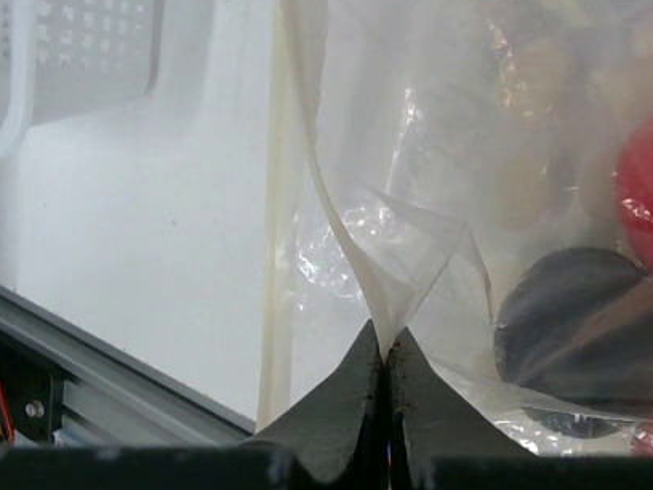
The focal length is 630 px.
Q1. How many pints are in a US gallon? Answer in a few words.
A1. Eight pints

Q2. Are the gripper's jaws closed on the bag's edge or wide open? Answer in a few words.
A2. Closed on the edge

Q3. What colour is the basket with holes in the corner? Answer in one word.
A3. White

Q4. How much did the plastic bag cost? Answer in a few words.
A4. Can't tell from the photo

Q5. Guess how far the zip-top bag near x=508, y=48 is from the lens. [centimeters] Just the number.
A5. 26.5

